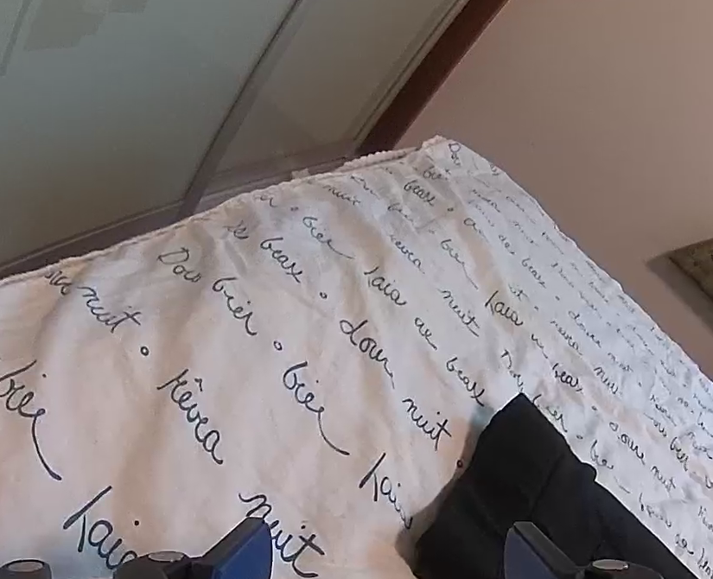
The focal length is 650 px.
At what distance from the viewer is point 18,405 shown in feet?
0.69

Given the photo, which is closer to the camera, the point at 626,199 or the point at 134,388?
the point at 134,388

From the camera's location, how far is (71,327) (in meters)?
0.25

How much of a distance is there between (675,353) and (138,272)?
0.71 metres

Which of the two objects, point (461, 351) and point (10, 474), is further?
point (461, 351)

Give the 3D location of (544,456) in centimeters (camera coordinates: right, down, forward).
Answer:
(11.2, 9.8, 36.2)

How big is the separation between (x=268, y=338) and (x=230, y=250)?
7.3cm

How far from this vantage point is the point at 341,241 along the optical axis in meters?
0.45

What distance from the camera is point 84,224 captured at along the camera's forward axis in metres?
0.83

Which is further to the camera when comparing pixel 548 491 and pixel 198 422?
pixel 548 491

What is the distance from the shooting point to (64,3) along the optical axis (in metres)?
0.51

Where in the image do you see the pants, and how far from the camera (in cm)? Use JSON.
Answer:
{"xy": [520, 483], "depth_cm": 34.1}

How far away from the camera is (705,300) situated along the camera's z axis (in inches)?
57.40

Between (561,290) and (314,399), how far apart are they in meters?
0.41

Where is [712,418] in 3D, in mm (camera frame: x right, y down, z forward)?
(431, 146, 680)

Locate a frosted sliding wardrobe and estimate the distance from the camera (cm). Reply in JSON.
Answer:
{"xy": [20, 1], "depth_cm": 46.6}

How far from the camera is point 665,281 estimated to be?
149.4cm

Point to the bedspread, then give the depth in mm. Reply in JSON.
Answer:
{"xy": [149, 406], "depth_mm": 246}

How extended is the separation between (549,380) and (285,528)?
298 millimetres

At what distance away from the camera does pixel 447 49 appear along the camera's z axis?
1.54 m
